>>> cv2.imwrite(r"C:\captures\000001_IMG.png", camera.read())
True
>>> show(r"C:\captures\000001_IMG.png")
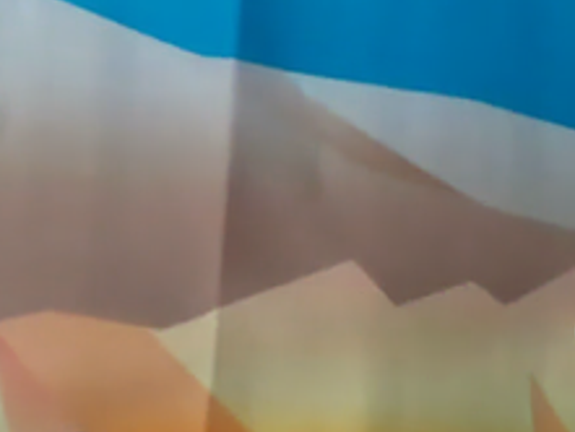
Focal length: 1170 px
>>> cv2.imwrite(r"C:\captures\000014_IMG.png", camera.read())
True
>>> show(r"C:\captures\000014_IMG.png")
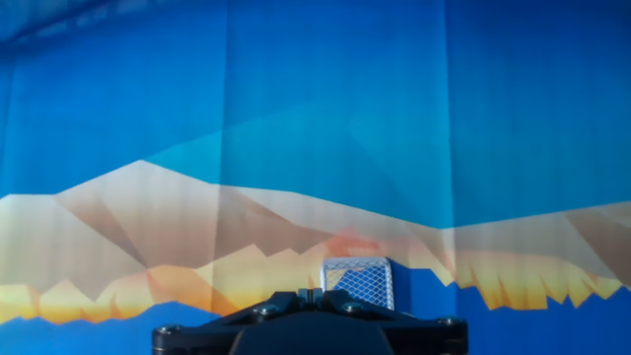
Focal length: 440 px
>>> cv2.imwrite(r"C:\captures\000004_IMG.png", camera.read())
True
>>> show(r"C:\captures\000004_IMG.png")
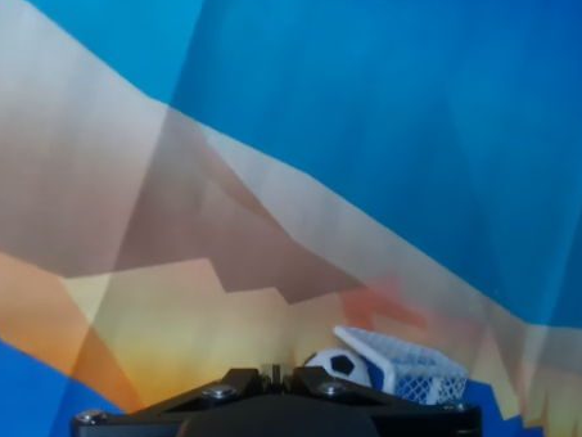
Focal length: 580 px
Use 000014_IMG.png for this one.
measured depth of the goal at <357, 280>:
40.0 centimeters
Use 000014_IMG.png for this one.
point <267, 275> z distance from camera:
40.1 centimeters
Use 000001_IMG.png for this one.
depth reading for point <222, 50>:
32.5 centimeters
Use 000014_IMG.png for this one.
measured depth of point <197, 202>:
41.0 centimeters
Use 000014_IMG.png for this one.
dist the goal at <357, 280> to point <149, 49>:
29.4 centimeters
